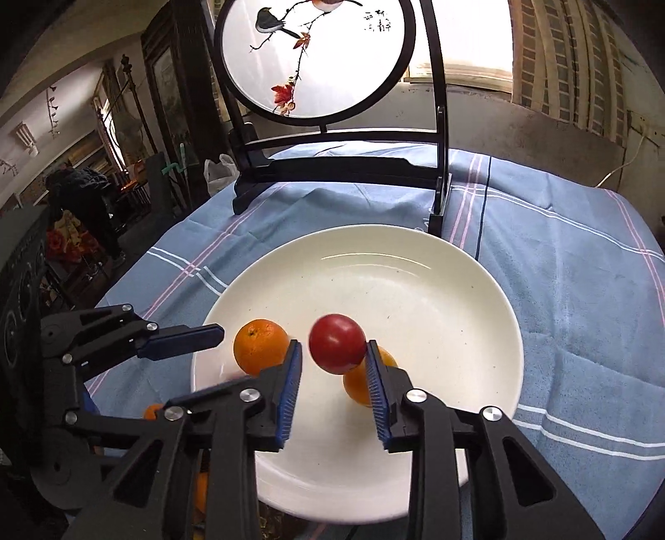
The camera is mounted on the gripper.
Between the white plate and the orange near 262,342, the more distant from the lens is the white plate.
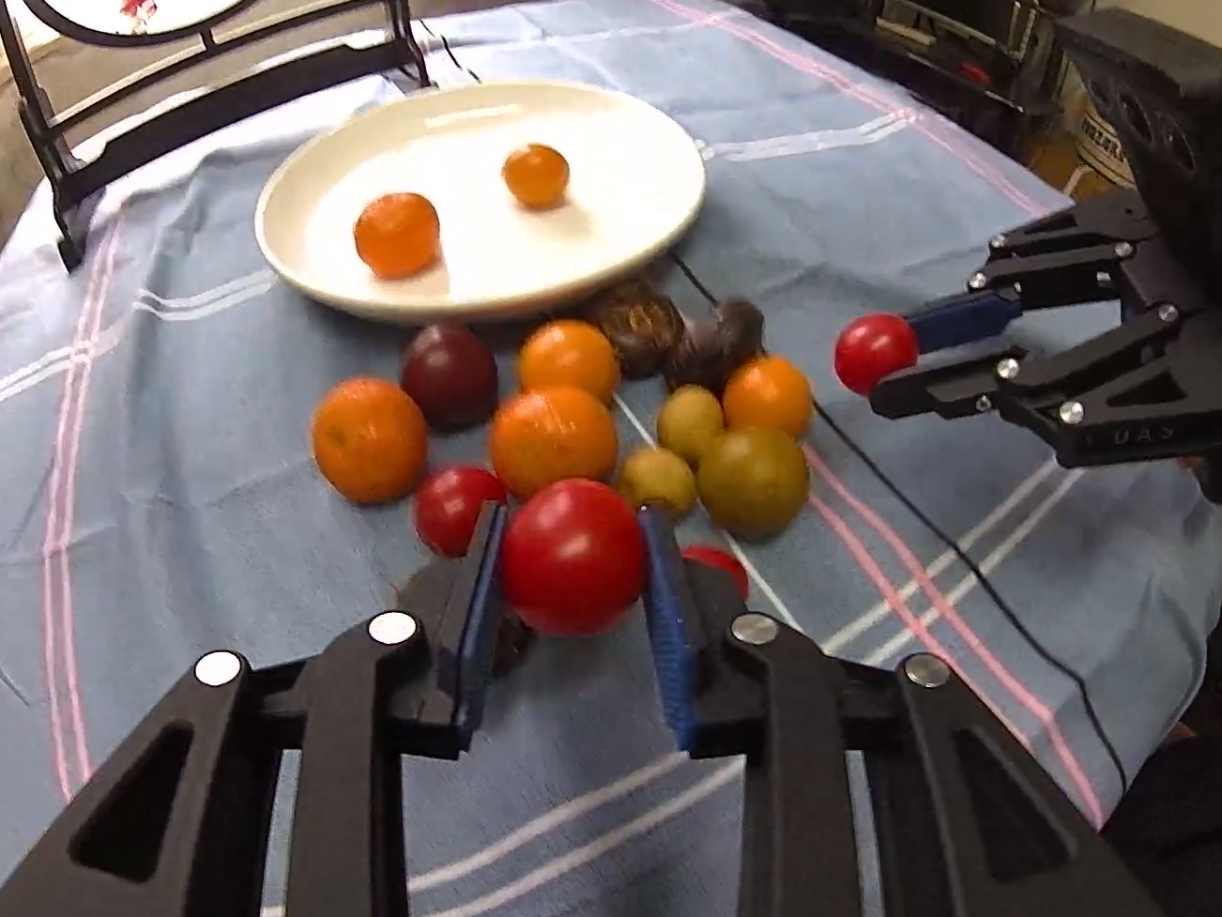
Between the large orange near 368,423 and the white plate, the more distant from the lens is the white plate.
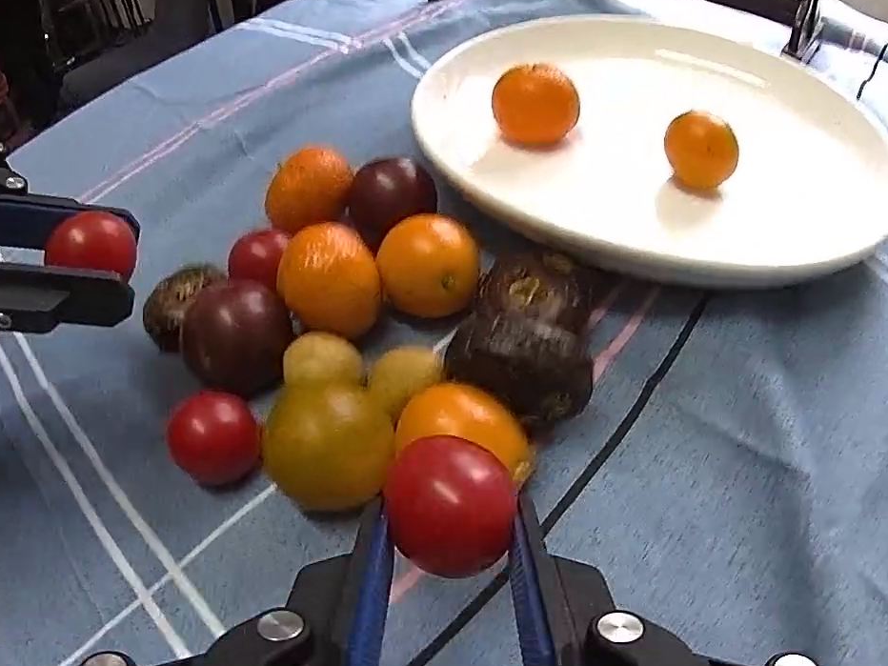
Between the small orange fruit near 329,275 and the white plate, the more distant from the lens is the white plate.
